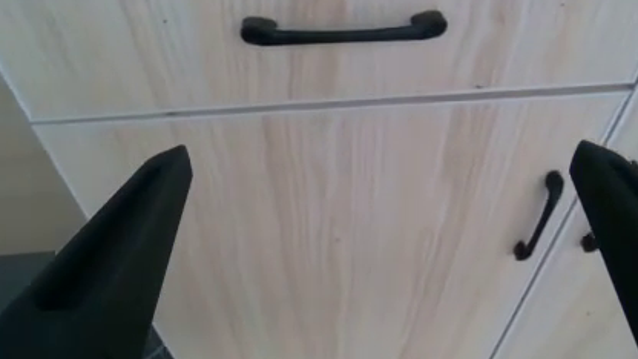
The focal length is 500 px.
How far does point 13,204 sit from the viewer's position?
1181 mm

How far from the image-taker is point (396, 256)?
52.8 cm

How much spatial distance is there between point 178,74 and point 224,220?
0.541 feet

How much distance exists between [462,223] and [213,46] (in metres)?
0.295

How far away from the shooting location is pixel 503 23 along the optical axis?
1.079 ft

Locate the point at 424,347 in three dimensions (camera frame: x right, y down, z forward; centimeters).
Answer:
(15.3, 24.4, 71.8)

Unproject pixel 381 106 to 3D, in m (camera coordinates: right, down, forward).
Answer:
(0.047, -0.055, 0.374)

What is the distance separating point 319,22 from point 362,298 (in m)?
0.368

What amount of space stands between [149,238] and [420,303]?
1.824ft

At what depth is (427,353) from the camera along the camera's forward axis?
0.734 m

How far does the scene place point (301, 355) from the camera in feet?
2.315

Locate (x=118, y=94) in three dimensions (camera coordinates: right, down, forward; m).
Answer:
(-0.136, -0.058, 0.349)

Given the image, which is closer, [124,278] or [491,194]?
[124,278]

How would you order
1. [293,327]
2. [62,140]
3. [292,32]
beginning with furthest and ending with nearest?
[293,327]
[62,140]
[292,32]

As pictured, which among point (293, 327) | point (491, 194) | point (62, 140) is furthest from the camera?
point (293, 327)

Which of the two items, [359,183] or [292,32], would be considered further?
[359,183]

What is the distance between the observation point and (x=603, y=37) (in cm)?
34.3

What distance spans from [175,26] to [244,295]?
0.346m

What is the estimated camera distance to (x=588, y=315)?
0.686 metres

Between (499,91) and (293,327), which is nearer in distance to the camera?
(499,91)

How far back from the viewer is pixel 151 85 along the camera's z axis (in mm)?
346

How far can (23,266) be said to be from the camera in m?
1.239

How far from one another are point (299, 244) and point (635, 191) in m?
0.412
